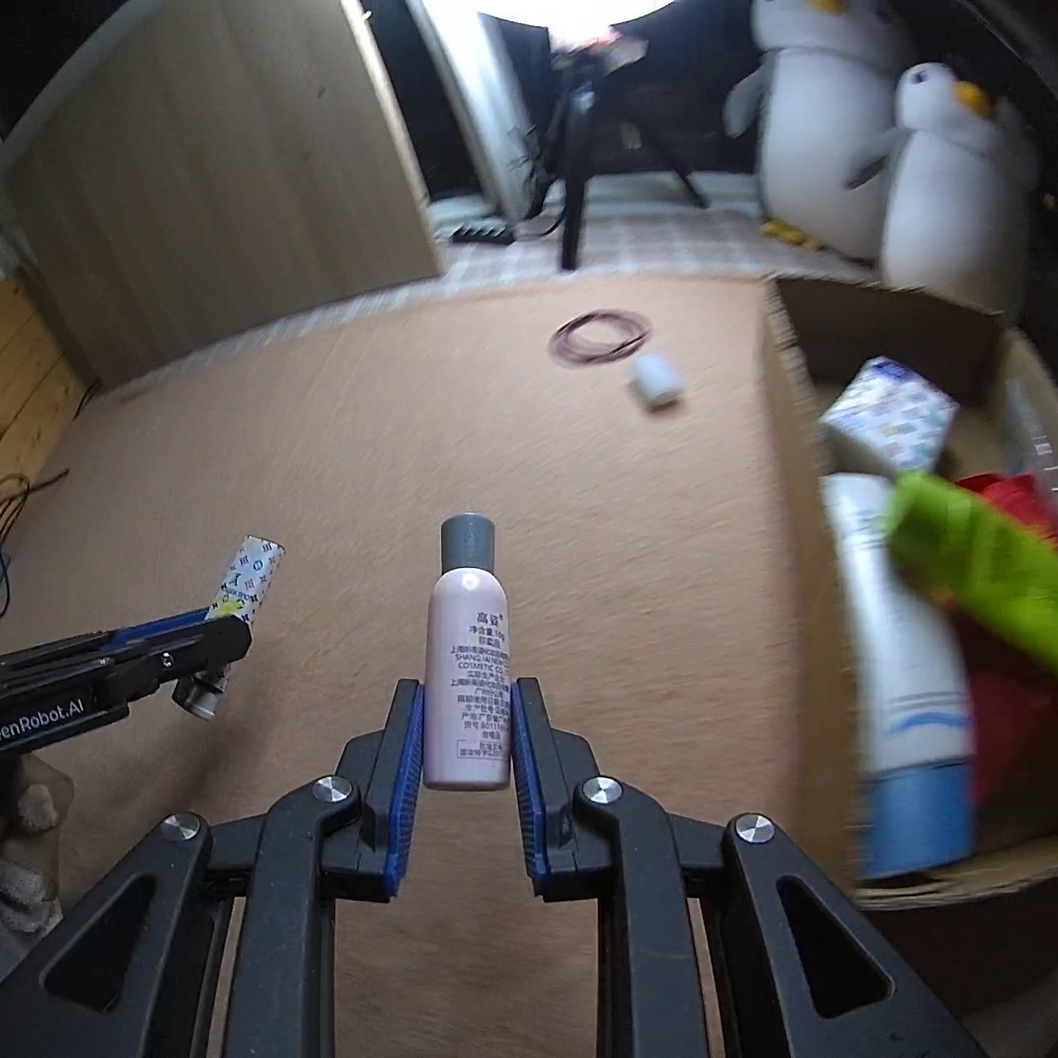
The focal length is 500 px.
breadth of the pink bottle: 2 cm
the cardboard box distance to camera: 15 cm
